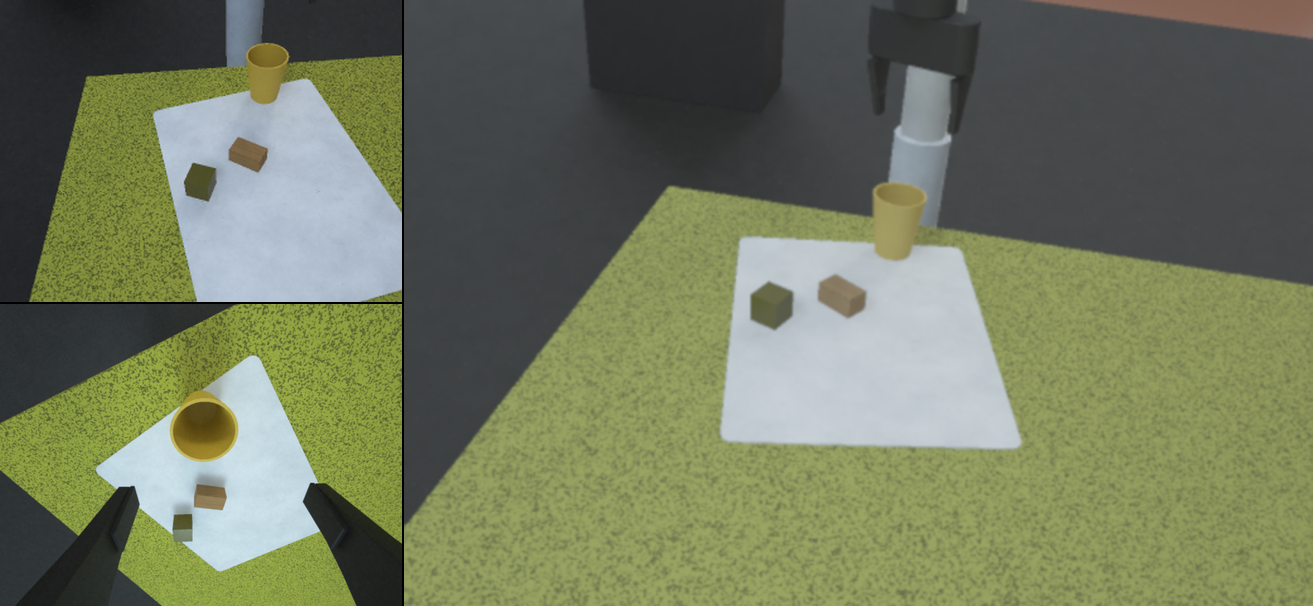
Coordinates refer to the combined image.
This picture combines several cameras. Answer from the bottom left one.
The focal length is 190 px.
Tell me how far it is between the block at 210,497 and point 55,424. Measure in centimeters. Around 24.2 centimeters, point to point.
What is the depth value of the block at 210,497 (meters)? 0.296 meters from the camera.
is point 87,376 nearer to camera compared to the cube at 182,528 no
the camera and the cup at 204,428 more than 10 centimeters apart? yes
